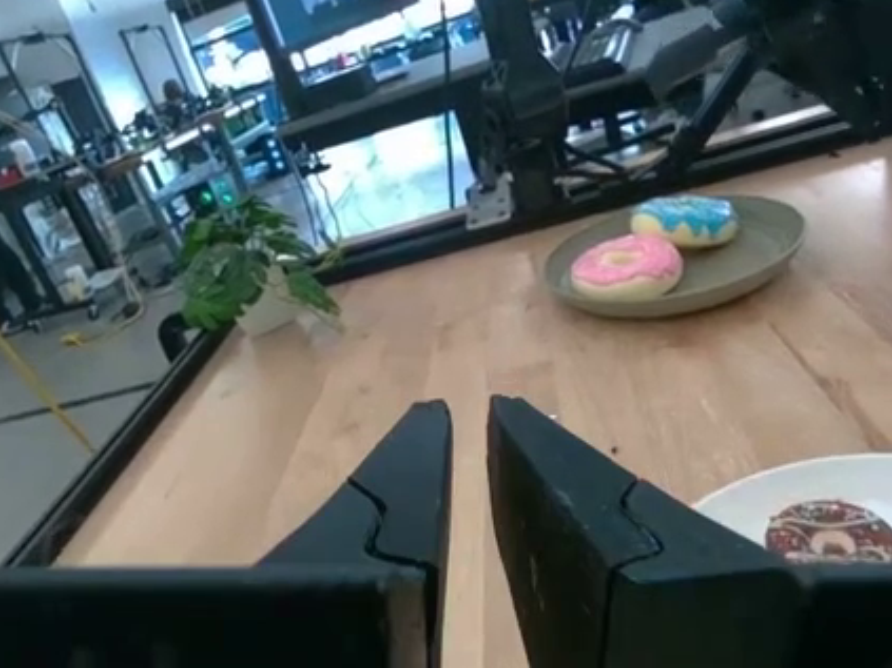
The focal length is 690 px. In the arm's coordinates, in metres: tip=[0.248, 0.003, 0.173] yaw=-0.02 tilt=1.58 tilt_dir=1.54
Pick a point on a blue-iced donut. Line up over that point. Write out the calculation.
Blue-iced donut: at (686, 222)
Going straight down, the gripper lands: below the picture
Error right in the picture: about 0.174 m
Error up in the picture: about 0.395 m
Picture right, in the arm's axes = (cos(yaw), sin(yaw)) = (cos(-0.02), sin(-0.02)) = (1.000, -0.020)
Picture up, in the arm's axes = (-sin(yaw), cos(yaw)) = (0.020, 1.000)
Move = error right * picture right + error up * picture up = 0.174 * (1.000, -0.020) + 0.395 * (0.020, 1.000) = (0.182, 0.392) m
Target = tip + move = (0.248, 0.003) + (0.182, 0.392) = (0.430, 0.395) m
Distance to move = sqrt(0.182^2 + 0.392^2) = 0.432 m
Lined up to begin with (within 0.02 m)? 0.432 >= 0.02, so no
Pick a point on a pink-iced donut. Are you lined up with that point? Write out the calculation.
Pink-iced donut: at (627, 262)
Going straight down, the gripper lands: below the picture
Error right in the picture: about 0.121 m
Error up in the picture: about 0.371 m
Picture right, in the arm's axes = (cos(yaw), sin(yaw)) = (cos(-0.02), sin(-0.02)) = (1.000, -0.020)
Picture up, in the arm's axes = (-sin(yaw), cos(yaw)) = (0.020, 1.000)
Move = error right * picture right + error up * picture up = 0.121 * (1.000, -0.020) + 0.371 * (0.020, 1.000) = (0.128, 0.369) m
Target = tip + move = (0.248, 0.003) + (0.128, 0.369) = (0.376, 0.372) m
Distance to move = sqrt(0.128^2 + 0.369^2) = 0.391 m
Lined up (within 0.02 m)? 0.391 >= 0.02, so no
